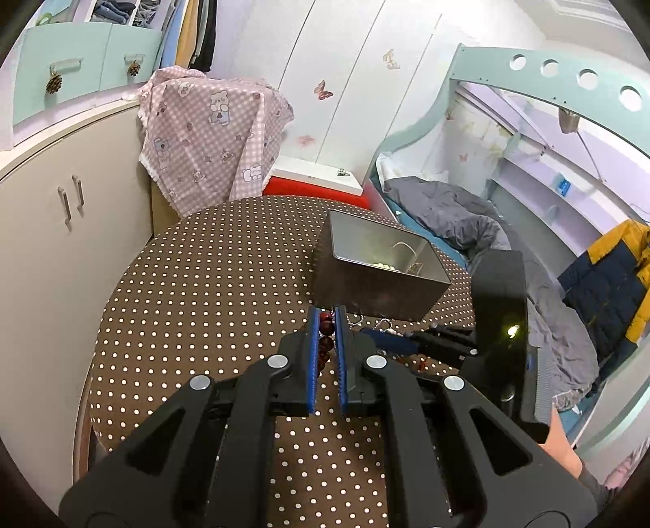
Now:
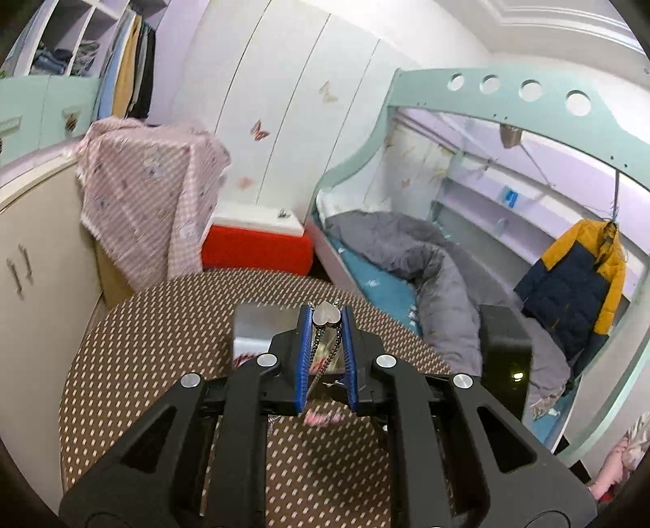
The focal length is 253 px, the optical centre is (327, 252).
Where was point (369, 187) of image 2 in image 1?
[428, 157]
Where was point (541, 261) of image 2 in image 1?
[587, 254]
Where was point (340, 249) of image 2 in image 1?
[398, 211]
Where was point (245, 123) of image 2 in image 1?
[308, 82]
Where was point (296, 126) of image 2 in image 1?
[359, 89]
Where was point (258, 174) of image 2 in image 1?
[319, 133]
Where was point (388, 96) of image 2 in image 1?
[450, 69]
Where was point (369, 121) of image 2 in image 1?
[431, 92]
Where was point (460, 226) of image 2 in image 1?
[512, 208]
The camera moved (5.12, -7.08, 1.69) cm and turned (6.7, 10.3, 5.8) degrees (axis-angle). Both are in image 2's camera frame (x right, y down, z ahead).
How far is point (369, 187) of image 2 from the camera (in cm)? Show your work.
In image 1: (428, 157)
Lens distortion: too large to triangulate
Depth ≈ 184.3 cm
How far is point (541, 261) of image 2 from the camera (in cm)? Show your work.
In image 1: (587, 254)
Lens distortion: too large to triangulate
Depth ≈ 104.8 cm
